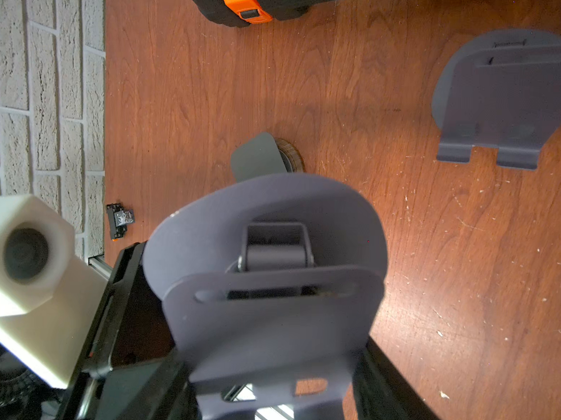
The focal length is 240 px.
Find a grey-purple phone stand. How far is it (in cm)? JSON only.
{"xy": [512, 83], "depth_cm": 13.5}
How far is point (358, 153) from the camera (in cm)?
25.4
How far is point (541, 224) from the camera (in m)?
0.186
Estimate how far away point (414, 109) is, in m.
0.223
